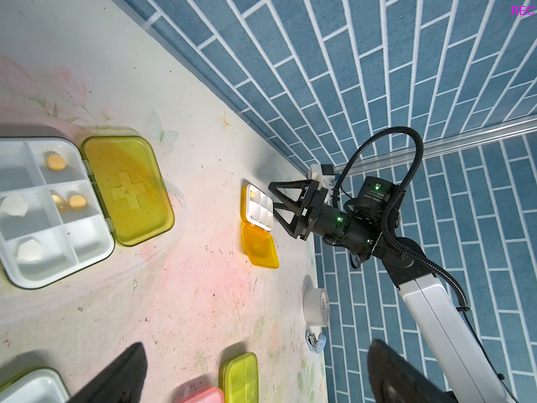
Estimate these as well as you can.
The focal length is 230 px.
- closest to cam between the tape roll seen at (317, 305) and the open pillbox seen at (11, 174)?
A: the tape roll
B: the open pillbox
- B
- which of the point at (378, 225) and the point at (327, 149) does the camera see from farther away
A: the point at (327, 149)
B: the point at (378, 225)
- A
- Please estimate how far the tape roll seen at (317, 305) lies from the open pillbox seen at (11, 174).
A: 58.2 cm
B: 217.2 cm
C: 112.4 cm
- A
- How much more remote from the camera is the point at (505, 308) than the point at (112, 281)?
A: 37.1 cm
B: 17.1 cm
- A
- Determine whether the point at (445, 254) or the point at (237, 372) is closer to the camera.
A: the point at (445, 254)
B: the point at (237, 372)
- B
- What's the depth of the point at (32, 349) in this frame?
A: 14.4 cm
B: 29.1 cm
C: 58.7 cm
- A
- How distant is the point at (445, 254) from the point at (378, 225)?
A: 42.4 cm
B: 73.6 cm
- A
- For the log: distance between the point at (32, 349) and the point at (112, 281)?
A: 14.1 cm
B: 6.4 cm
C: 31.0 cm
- B
